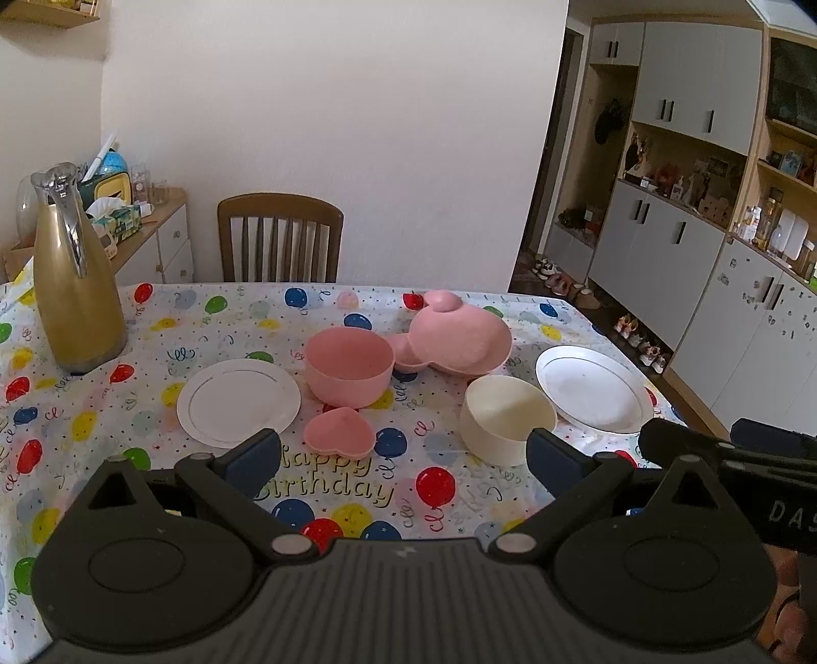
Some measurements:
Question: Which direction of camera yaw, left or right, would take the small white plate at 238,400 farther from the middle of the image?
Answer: right

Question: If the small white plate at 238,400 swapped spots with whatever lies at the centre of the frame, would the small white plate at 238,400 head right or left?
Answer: right

